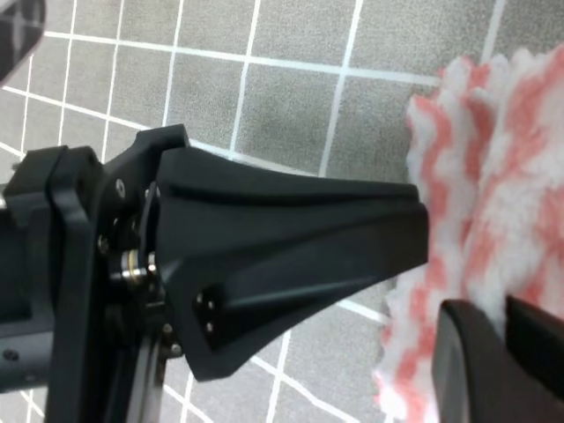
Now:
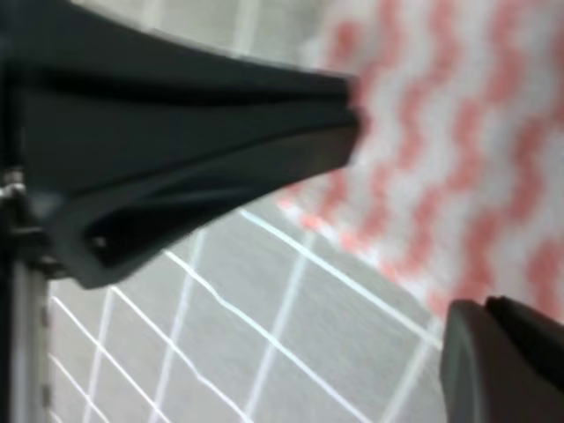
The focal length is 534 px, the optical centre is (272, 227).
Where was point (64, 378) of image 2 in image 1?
out of view
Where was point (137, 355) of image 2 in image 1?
out of view
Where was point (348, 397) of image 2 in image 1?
out of view
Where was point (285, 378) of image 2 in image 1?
out of view
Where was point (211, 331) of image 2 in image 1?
out of view
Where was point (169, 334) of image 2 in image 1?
out of view
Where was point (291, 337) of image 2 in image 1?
out of view
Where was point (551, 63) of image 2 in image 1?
out of view
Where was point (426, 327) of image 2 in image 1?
out of view
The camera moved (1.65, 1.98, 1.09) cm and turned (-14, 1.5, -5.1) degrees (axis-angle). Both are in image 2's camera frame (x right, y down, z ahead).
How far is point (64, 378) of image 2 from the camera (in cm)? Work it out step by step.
Match in image 1: out of view, so can't triangulate
Estimated depth ≈ 31.8 cm
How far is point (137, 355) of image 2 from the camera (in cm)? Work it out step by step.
Match in image 1: out of view, so can't triangulate
Estimated depth ≈ 26.2 cm
